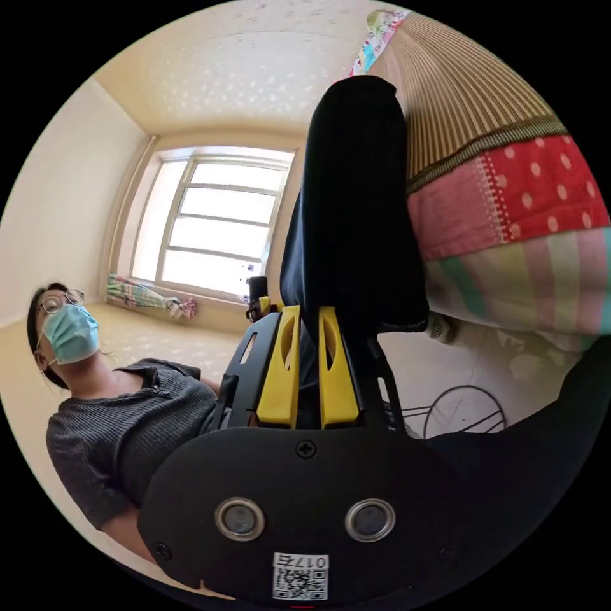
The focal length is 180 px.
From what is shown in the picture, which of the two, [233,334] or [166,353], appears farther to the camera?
[233,334]

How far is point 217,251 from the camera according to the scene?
148.0cm

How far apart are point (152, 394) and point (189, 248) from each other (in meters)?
1.69

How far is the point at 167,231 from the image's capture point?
4.516ft

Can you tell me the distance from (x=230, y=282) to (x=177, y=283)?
0.57 m

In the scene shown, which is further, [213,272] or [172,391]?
[213,272]

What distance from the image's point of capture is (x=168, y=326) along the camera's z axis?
4.214 ft

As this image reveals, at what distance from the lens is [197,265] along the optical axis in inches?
58.63

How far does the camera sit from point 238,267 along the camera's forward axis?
4.994 feet

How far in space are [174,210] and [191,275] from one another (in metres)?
0.72

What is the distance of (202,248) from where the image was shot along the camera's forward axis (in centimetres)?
146.7

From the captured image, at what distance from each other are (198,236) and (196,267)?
300mm

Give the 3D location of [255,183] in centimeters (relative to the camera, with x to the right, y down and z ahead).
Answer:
(-46.2, -120.6, 141.2)

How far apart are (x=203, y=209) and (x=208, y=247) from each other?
0.39 meters

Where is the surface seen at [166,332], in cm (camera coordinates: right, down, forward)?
(-109.5, 17.0, 117.0)

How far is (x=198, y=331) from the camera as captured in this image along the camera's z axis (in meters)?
1.36

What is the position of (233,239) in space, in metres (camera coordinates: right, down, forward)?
(-0.638, -0.647, 1.477)

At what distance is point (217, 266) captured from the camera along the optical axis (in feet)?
4.94

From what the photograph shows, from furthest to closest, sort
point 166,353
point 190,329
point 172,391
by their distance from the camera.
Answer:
point 190,329 > point 166,353 > point 172,391

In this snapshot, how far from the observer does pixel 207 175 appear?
1344 mm

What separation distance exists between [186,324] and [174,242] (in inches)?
32.94

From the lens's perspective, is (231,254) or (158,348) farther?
(231,254)

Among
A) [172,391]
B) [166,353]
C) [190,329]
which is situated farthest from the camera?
[190,329]
